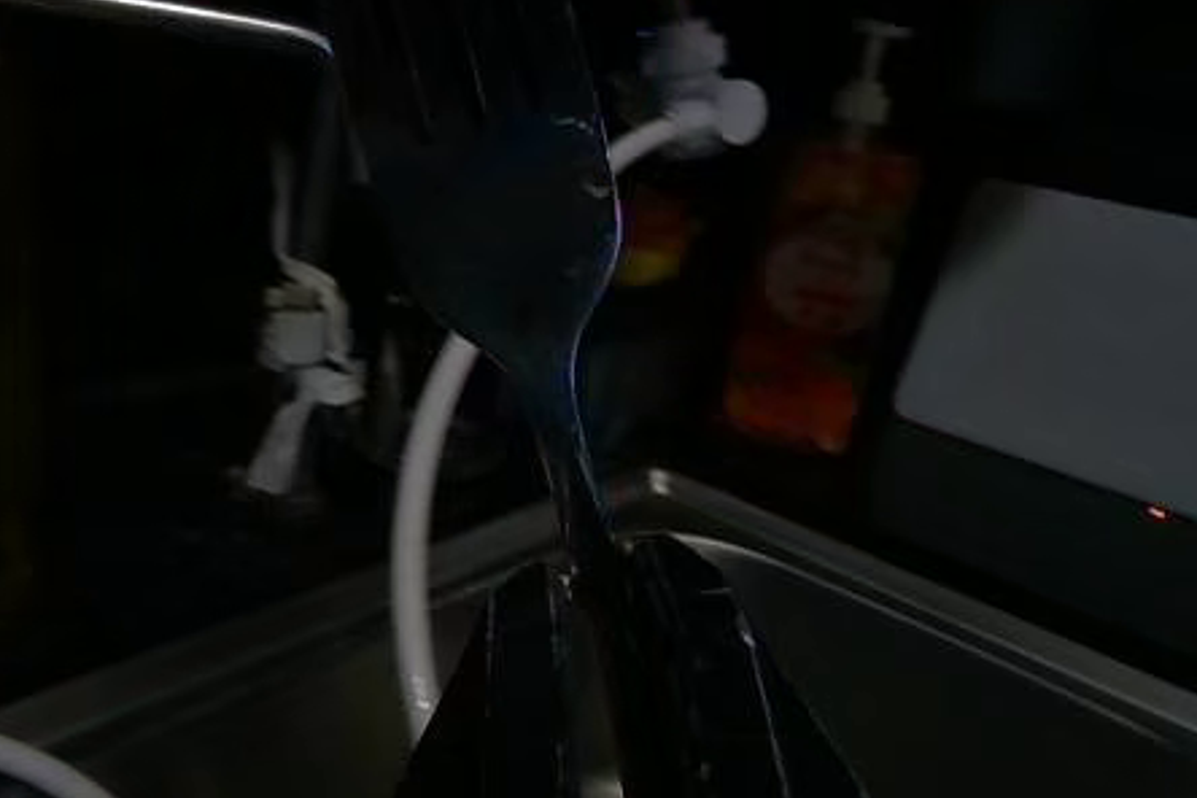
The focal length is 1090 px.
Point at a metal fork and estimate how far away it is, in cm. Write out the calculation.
Position in the image: (462, 60)
Edge pixels: (375, 185), (599, 117)
Span in pixels = sqrt((599 - 375)**2 + (185 - 117)**2) = 234 px
Real span ~ 2.5 cm
Distance from the camera = focal length * real span / span in pixels = 1090 * 2.5 / 234 = 11.6 cm
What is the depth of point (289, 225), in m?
0.493
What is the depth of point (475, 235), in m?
0.113
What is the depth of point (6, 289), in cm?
35.8
